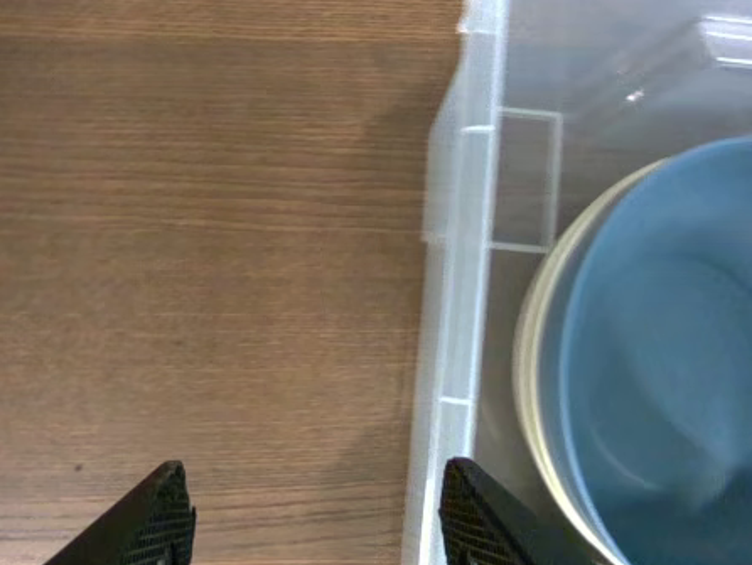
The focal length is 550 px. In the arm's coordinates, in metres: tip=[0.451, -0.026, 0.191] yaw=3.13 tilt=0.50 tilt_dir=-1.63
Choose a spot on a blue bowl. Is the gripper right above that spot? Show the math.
Blue bowl: at (712, 328)
Going straight down, the gripper lands at: (309, 373)
Error right in the picture: about 0.205 m
Error up in the picture: about 0.026 m
Picture right, in the arm's axes = (cos(yaw), sin(yaw)) = (cos(3.13), sin(3.13)) = (-1.000, 0.012)
Picture up, in the arm's axes = (-sin(yaw), cos(yaw)) = (-0.012, -1.000)
Move = error right * picture right + error up * picture up = 0.205 * (-1.000, 0.012) + 0.026 * (-0.012, -1.000) = (-0.205, -0.024) m
New position = tip + move = (0.451, -0.026) + (-0.205, -0.024) = (0.246, -0.050) m
Distance to move = sqrt((-0.205)^2 + (-0.024)^2) = 0.206 m
Lined up (within 0.02 m)? 0.206 >= 0.02, so no
